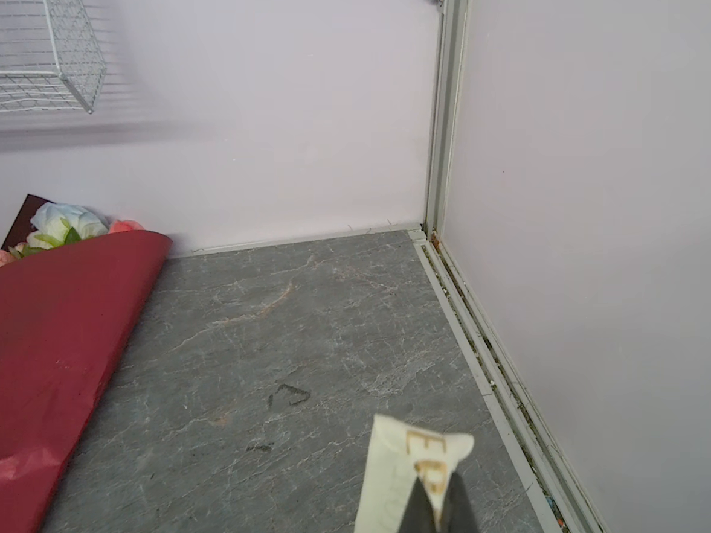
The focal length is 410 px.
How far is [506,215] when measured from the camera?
1.801ft

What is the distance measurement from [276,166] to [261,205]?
0.07 metres

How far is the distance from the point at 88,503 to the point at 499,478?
41.1 centimetres

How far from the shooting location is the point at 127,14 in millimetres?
567

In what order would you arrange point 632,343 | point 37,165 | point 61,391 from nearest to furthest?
point 632,343 → point 61,391 → point 37,165

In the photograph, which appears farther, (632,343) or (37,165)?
(37,165)

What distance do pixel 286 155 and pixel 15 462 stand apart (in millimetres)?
470

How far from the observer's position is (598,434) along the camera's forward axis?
41.4 centimetres

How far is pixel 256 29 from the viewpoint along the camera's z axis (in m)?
0.59

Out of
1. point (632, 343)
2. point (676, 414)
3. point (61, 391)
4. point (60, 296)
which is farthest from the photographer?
point (60, 296)

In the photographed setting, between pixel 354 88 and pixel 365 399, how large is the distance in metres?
0.44

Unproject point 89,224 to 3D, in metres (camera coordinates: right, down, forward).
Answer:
(-0.372, -0.058, 0.673)

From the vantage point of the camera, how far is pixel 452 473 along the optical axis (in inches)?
3.43

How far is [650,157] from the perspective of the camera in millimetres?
307

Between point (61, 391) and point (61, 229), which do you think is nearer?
point (61, 391)

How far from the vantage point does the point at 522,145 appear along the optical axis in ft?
1.61

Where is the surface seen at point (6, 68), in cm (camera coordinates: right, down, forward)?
(-40.4, -22.1, 57.5)

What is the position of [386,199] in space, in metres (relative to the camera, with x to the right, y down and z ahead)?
(0.067, -0.121, 0.779)

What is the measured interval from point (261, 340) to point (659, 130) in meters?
0.52

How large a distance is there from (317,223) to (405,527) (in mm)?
722

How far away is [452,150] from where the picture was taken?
27.25 inches

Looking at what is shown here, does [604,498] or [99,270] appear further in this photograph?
[99,270]

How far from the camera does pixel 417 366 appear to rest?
1.776 feet
